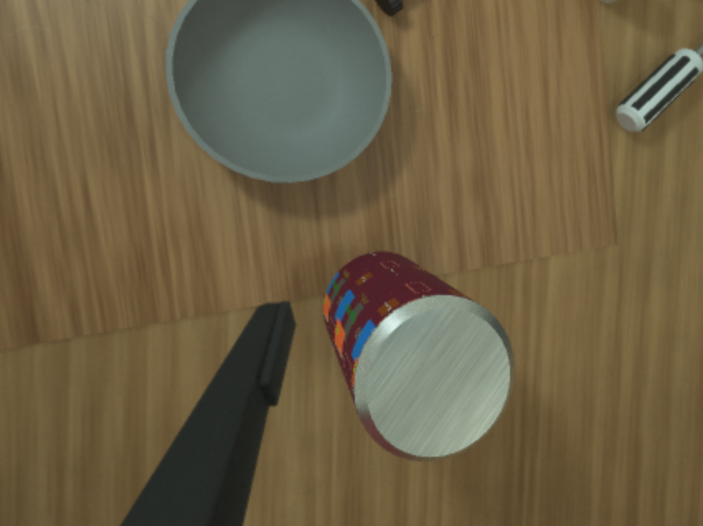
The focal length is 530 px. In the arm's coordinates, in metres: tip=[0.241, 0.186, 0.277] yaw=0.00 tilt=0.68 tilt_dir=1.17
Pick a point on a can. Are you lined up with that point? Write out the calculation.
Can: pixel (416, 356)
Going straight down, the gripper lands at: (366, 223)
Offset right in the image ≈ -0.005 m, after correcting for the viewing angle (in raw pixels, the point is right of the landing spot)
Offset up in the image ≈ -0.038 m
Image right, in the arm's axes = (cos(yaw), sin(yaw)) = (cos(0.00), sin(0.00)) = (1.000, 0.000)
Image up, in the arm's axes = (-sin(yaw), cos(yaw)) = (0.000, 1.000)
Move = offset right · image right + offset up · image up = -0.005 · (1.000, 0.000) + (-0.038) · (0.000, 1.000) = (-0.005, -0.038) m
Goal = tip + move = (0.241, 0.186) + (-0.005, -0.038) = (0.236, 0.148) m
Distance to move = √((-0.005)² + (-0.038)²) = 0.038 m
Lined up (within 0.02 m)? 0.038 ≥ 0.02, so no
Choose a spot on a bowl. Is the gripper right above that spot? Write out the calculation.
Bowl: pixel (278, 71)
Going straight down, the gripper lands at: (366, 223)
Offset right in the image ≈ -0.048 m
Offset up in the image ≈ 0.088 m
Image right, in the arm's axes = (cos(yaw), sin(yaw)) = (cos(0.00), sin(0.00)) = (1.000, 0.000)
Image up, in the arm's axes = (-sin(yaw), cos(yaw)) = (0.000, 1.000)
Move = offset right · image right + offset up · image up = -0.048 · (1.000, 0.000) + 0.088 · (0.000, 1.000) = (-0.048, 0.088) m
Goal = tip + move = (0.241, 0.186) + (-0.048, 0.088) = (0.193, 0.274) m
Distance to move = √((-0.048)² + 0.088²) = 0.100 m
Lined up (within 0.02 m)? 0.100 ≥ 0.02, so no
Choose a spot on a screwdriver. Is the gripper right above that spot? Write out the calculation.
Screwdriver: pixel (669, 81)
Going straight down, the gripper lands at: (366, 223)
Offset right in the image ≈ 0.200 m
Offset up in the image ≈ 0.085 m
Image right, in the arm's axes = (cos(yaw), sin(yaw)) = (cos(0.00), sin(0.00)) = (1.000, 0.000)
Image up, in the arm's axes = (-sin(yaw), cos(yaw)) = (0.000, 1.000)
Move = offset right · image right + offset up · image up = 0.200 · (1.000, 0.000) + 0.085 · (0.000, 1.000) = (0.200, 0.085) m
Goal = tip + move = (0.241, 0.186) + (0.200, 0.085) = (0.441, 0.271) m
Distance to move = √(0.200² + 0.085²) = 0.217 m
Lined up (within 0.02 m)? 0.217 ≥ 0.02, so no
